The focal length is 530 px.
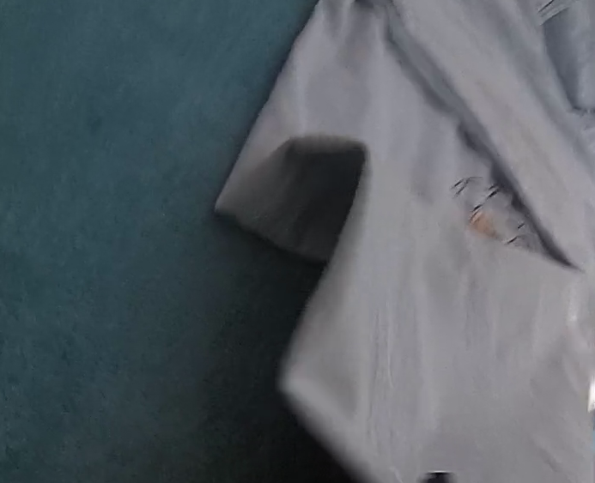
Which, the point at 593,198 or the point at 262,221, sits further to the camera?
the point at 593,198

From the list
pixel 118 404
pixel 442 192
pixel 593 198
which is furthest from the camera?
pixel 593 198

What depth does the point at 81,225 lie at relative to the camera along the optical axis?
145 millimetres

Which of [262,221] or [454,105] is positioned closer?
[262,221]

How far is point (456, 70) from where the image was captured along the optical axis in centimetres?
26.0

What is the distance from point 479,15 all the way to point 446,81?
0.06 meters

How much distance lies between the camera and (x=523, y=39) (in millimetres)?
297

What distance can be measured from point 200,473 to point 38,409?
60mm

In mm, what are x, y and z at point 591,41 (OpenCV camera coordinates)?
(198, -154, 316)

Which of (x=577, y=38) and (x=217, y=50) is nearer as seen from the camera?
(x=217, y=50)

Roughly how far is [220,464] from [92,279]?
0.246 feet

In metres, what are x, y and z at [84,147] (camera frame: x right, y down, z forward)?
(-0.063, -0.029, 0.147)

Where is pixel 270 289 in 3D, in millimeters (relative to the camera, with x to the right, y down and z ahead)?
(-10, 17, 185)

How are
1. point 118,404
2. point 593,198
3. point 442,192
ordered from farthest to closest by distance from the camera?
point 593,198, point 442,192, point 118,404

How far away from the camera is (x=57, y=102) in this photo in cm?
14.2

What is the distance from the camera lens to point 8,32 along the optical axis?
132 millimetres

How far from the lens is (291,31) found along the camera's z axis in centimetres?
20.3

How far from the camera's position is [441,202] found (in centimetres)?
25.5

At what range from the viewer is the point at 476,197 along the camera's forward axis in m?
0.28

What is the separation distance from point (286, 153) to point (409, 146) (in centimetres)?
9.1

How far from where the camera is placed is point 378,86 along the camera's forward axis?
22.6cm

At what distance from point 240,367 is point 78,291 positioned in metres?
0.06

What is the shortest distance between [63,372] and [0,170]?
0.06m
